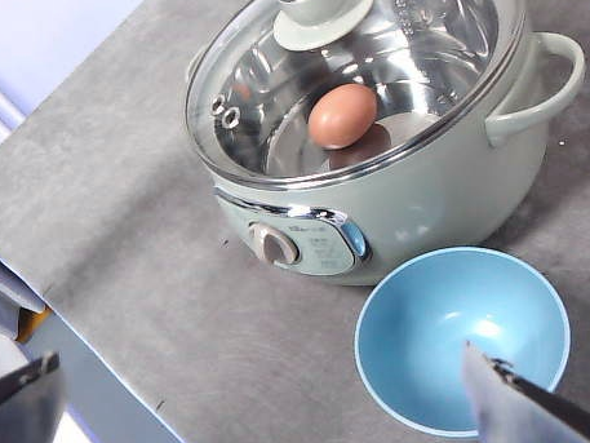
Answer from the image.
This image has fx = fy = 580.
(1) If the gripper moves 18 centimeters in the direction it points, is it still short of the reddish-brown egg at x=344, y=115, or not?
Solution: Yes
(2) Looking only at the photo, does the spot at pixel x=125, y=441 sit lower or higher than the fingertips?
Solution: Lower
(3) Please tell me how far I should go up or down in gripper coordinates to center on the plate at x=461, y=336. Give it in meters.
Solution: Down 0.116 meters
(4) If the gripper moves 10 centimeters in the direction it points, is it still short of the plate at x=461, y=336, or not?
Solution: Yes
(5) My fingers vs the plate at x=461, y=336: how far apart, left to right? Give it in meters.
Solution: Right 0.127 meters
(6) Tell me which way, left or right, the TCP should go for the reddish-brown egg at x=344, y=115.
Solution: Right
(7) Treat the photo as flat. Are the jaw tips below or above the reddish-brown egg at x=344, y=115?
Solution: Below
